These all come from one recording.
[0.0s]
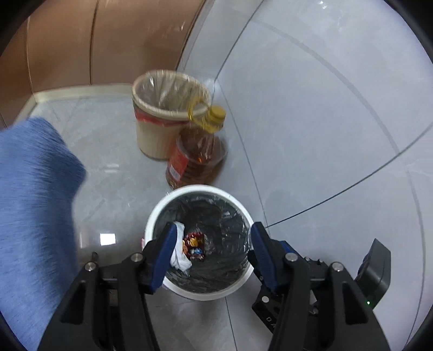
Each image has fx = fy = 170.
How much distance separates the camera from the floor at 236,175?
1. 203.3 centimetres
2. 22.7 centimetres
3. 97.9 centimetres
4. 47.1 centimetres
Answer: 4
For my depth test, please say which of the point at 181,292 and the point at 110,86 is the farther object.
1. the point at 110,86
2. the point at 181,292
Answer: 1
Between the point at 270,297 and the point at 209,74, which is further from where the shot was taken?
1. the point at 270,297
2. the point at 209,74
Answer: 2
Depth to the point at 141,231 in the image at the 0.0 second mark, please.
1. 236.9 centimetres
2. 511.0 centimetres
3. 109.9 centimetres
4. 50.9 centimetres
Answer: 4
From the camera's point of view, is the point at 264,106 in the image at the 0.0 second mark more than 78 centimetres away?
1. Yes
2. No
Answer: 2
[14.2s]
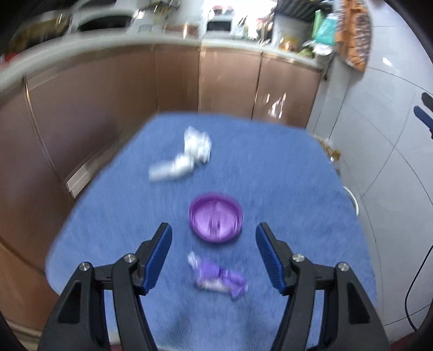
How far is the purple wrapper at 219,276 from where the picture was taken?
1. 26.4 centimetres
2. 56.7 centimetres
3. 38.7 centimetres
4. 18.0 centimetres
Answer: 4
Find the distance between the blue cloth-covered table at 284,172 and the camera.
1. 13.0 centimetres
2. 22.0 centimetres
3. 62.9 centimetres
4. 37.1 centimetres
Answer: 4
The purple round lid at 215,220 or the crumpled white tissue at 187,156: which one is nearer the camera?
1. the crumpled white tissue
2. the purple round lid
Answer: 2
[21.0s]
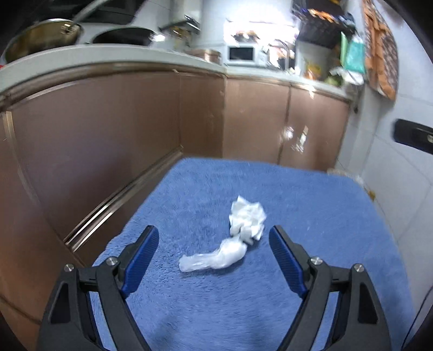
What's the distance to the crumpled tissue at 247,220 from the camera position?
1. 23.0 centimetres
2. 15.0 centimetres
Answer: 1
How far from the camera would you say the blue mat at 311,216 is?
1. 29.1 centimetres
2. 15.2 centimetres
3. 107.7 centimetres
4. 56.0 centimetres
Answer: 1
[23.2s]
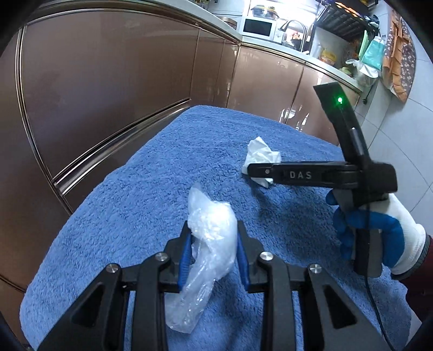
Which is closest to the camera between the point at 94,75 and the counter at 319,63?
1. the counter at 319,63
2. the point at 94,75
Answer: 2
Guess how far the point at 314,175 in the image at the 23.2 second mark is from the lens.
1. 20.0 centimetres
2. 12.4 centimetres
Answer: 2
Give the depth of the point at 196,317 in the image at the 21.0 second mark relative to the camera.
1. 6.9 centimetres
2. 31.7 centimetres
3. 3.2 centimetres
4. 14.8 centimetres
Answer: 4
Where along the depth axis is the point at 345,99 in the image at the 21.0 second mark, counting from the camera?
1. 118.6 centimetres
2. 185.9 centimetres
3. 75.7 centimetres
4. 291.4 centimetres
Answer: 3
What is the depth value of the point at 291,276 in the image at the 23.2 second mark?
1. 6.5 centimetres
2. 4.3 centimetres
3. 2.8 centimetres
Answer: 1
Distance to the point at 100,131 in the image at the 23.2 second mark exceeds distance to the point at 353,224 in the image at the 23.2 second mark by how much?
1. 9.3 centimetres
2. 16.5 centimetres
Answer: 2
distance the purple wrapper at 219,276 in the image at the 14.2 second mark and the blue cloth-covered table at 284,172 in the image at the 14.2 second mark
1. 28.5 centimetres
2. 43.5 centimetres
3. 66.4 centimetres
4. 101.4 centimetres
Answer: 1
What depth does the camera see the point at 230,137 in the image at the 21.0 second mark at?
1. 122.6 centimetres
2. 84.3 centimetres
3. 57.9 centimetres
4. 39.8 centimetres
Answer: 1
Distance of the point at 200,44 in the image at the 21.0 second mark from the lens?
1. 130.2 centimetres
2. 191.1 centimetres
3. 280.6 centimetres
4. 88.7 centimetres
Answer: 1
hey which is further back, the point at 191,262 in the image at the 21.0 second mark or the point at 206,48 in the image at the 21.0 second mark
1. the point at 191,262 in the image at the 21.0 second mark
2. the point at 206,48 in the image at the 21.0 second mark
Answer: 2
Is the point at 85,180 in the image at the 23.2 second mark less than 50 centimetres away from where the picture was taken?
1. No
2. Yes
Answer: 2
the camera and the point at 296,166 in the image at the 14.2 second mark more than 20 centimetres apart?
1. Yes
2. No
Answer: 1
